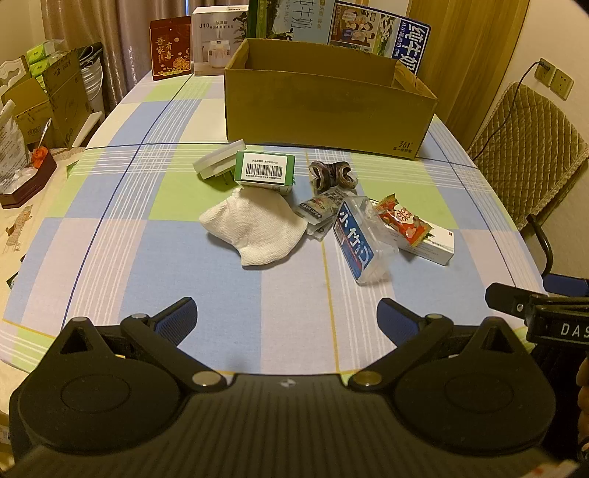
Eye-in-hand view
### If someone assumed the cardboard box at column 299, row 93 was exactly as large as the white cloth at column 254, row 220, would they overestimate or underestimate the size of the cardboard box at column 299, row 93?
underestimate

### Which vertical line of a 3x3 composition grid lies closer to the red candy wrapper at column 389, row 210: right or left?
right

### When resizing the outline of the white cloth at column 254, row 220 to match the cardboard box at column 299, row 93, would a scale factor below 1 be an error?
yes

